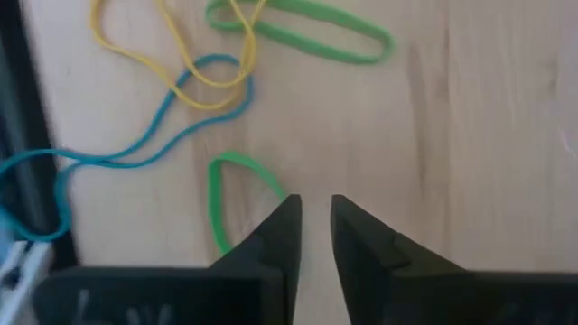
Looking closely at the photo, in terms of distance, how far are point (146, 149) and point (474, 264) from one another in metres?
0.17

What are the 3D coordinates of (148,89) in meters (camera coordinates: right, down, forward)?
(-0.062, -0.032, 0.130)

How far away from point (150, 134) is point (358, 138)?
0.10 metres

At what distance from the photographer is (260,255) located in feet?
0.20

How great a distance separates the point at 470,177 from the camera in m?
0.13

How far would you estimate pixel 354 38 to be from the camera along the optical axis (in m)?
0.12

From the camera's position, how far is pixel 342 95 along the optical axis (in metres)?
0.13

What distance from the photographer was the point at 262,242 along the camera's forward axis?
6.7 centimetres

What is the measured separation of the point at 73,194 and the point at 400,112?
0.516 feet

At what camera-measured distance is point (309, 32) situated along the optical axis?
0.408 ft

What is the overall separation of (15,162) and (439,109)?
0.19 meters

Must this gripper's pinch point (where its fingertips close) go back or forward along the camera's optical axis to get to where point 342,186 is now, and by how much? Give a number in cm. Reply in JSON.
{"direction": "forward", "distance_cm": 2.6}

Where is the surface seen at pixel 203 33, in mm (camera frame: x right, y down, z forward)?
(-37, -55, 126)

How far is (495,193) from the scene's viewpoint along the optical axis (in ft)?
0.44

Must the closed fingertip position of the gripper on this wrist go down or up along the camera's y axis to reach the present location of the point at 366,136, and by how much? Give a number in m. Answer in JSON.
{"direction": "up", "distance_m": 0.029}

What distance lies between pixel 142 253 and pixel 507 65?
188 mm

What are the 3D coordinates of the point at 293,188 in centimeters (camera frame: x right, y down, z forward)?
(0.2, 1.3, 13.6)

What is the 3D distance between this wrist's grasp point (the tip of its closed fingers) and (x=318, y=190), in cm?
2.7

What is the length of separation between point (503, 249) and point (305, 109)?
0.12 m

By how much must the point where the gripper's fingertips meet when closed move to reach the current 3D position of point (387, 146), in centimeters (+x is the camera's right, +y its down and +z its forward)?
(3.4, -2.5, 2.2)

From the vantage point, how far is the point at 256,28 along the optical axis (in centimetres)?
12.4

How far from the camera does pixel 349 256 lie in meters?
0.08
